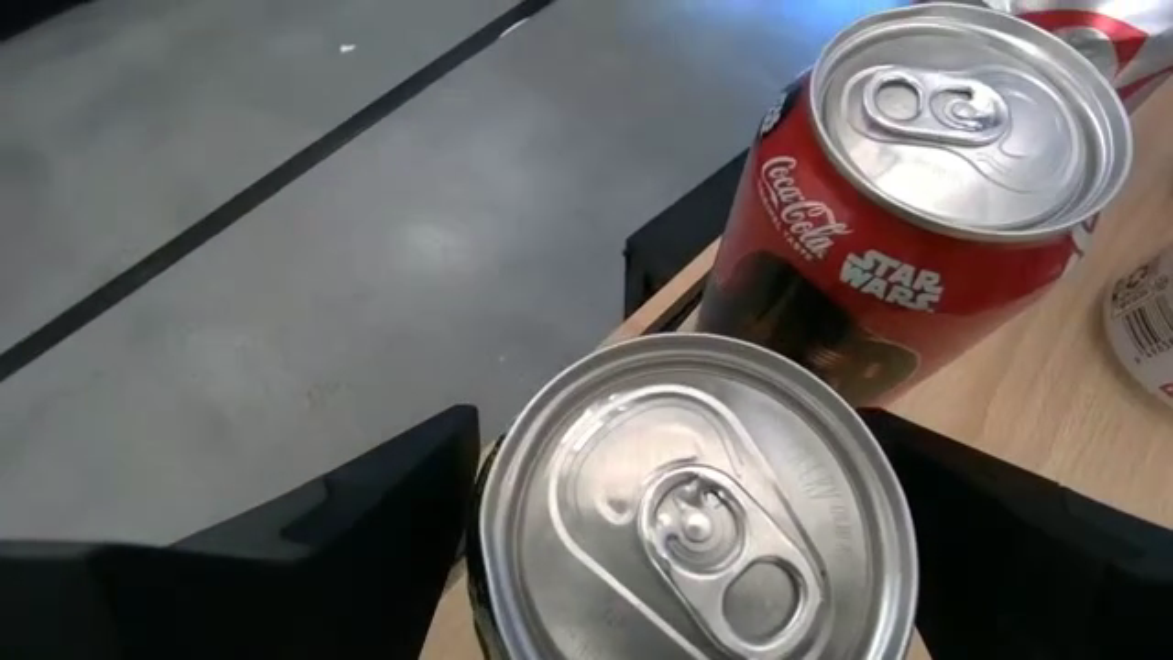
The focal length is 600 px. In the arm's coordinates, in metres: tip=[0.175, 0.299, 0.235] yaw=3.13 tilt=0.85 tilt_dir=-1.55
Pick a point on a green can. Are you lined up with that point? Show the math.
Green can: pixel (697, 495)
Where the gripper would land if lowered vertically: (646, 439)
Gap right in the picture ≈ 0.003 m
Gap up in the picture ≈ -0.018 m
Picture right, in the arm's axes = (cos(yaw), sin(yaw)) = (cos(3.13), sin(3.13)) = (-1.000, 0.012)
Picture up, in the arm's axes = (-sin(yaw), cos(yaw)) = (-0.012, -1.000)
Move = gap right × picture right + gap up × picture up = 0.003 × (-1.000, 0.012) + (-0.018) × (-0.012, -1.000) = (-0.003, 0.018) m
New position = tip + move = (0.175, 0.299) + (-0.003, 0.018) = (0.172, 0.317) m
Distance to move = √((-0.003)² + 0.018²) = 0.018 m
Lined up (within 0.02 m)? 0.018 < 0.02, so yes
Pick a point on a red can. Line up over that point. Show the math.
Red can: pixel (900, 202)
Where the gripper would land if lowered vertically: (646, 439)
Gap right in the picture ≈ 0.042 m
Gap up in the picture ≈ 0.030 m
Picture right, in the arm's axes = (cos(yaw), sin(yaw)) = (cos(3.13), sin(3.13)) = (-1.000, 0.012)
Picture up, in the arm's axes = (-sin(yaw), cos(yaw)) = (-0.012, -1.000)
Move = gap right × picture right + gap up × picture up = 0.042 × (-1.000, 0.012) + 0.030 × (-0.012, -1.000) = (-0.042, -0.029) m
New position = tip + move = (0.175, 0.299) + (-0.042, -0.029) = (0.133, 0.270) m
Distance to move = √((-0.042)² + (-0.029)²) = 0.051 m
Lined up already (within 0.02 m)? 0.051 ≥ 0.02, so no
